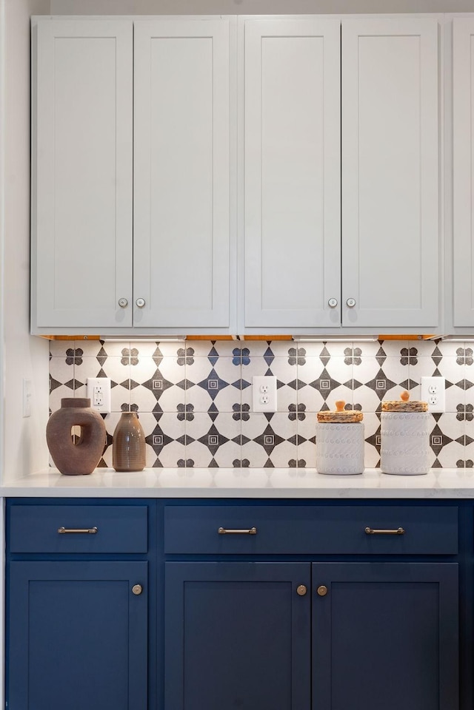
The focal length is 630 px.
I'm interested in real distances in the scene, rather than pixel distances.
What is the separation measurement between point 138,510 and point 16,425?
52 cm

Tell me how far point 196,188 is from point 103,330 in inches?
22.8

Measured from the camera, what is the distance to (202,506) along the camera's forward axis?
6.24 ft

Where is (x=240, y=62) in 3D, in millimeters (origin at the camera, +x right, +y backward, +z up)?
(11, -2135, 989)

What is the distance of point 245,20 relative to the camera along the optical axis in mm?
2135

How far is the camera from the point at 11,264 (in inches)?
79.6

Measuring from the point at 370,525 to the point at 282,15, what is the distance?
1.76 metres

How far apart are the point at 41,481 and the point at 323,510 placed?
2.91 ft

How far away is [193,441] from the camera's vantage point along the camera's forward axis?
7.95ft

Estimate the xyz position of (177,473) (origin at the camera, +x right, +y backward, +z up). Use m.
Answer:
(-0.21, -2.25, -0.42)

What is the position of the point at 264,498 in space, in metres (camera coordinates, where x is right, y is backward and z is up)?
(0.08, -1.90, -0.43)

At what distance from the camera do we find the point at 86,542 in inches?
74.8

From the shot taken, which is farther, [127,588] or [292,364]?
[292,364]

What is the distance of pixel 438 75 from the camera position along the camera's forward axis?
213cm

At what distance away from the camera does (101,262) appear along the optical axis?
214 centimetres

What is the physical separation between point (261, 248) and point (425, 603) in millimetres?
1225

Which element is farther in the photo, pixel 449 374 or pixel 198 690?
pixel 449 374

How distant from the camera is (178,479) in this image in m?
2.08

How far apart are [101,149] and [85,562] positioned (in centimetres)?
135

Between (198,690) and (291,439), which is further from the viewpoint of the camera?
(291,439)

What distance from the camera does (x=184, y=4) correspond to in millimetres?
2479
